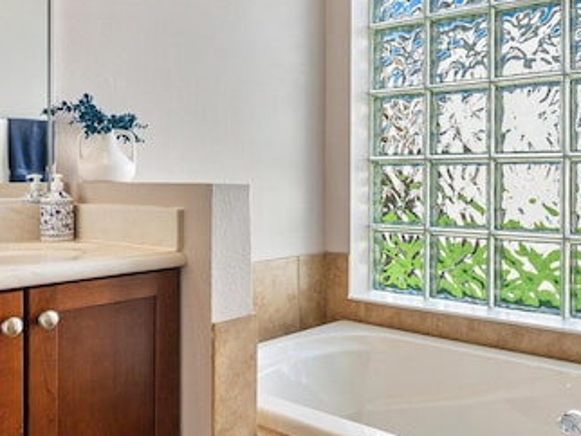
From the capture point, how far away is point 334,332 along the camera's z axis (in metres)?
2.42

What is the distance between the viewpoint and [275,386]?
2117mm

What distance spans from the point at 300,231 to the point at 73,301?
1327 millimetres

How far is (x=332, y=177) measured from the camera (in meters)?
2.66

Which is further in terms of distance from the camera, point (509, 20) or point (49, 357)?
point (509, 20)

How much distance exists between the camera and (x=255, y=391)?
158 centimetres

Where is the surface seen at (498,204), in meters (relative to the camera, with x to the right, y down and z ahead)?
(0.81, -0.05, 2.19)

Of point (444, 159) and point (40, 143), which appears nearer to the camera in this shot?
point (40, 143)

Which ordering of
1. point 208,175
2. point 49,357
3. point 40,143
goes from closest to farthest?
point 49,357 → point 40,143 → point 208,175

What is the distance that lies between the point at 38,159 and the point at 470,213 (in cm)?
153

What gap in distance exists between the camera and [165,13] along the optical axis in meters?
2.12

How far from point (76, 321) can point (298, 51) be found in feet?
5.21

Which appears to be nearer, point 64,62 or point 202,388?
point 202,388

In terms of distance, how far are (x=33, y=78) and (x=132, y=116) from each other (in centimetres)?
29

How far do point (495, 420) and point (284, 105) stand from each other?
1.49 m

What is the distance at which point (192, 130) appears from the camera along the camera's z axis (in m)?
2.22

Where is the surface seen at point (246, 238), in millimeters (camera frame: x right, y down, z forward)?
(-106, 51, 1554)

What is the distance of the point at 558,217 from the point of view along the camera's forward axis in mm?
2021

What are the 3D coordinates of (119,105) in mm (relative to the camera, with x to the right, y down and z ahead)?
(-551, -378, 2036)

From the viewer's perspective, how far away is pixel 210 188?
147 cm

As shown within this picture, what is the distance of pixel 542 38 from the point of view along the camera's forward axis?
6.64 ft

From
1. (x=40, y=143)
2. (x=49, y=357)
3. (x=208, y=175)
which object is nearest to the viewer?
(x=49, y=357)

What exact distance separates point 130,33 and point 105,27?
84 mm
